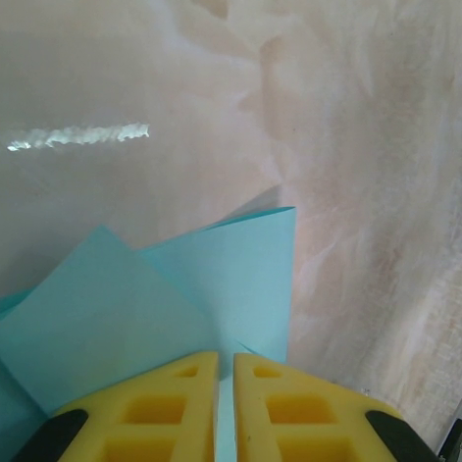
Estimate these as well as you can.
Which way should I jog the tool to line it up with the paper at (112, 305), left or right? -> left
